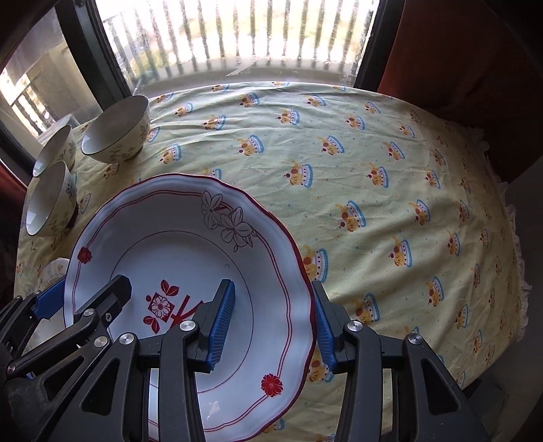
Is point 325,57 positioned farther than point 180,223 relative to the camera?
Yes

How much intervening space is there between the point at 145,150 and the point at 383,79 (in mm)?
536

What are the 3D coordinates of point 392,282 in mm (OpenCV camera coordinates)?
(145, 58, 213)

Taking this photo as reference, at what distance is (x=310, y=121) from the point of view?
11.68 inches

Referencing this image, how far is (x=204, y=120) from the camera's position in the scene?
0.965 feet

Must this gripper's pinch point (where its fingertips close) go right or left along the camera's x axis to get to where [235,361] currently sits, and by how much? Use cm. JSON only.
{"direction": "left", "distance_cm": 2.3}

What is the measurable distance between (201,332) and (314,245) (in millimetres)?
175

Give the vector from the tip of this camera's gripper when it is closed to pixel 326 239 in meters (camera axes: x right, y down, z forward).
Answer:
(0.063, -0.029, 0.101)

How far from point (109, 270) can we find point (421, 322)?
33.5 cm

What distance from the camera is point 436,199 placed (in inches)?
9.87

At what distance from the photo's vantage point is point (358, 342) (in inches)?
2.57

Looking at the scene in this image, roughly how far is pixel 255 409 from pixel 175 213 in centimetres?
13.1

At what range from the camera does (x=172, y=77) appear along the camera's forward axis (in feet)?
4.845

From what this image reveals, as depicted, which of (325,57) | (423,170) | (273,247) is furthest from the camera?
(325,57)

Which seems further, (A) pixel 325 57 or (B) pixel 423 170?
(A) pixel 325 57

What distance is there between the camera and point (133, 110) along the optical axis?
240 mm

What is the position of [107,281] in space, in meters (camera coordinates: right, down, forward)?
(-0.128, 0.038, 0.124)

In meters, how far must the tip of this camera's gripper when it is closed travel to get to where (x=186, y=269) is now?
0.059

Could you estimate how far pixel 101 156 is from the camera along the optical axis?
201mm

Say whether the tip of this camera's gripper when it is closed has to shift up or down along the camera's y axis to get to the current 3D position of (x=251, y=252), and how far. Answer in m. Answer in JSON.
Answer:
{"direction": "up", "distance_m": 0.025}

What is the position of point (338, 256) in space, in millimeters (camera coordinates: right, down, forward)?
(76, 26, 224)

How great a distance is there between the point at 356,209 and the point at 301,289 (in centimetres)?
17.7

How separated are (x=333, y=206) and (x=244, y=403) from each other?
8.69 inches

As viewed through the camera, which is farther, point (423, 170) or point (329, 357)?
point (423, 170)

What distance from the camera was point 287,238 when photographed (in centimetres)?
11.2

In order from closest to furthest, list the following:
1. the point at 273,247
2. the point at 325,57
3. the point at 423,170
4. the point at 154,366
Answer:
the point at 154,366 < the point at 273,247 < the point at 423,170 < the point at 325,57

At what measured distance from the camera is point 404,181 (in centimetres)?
26.3
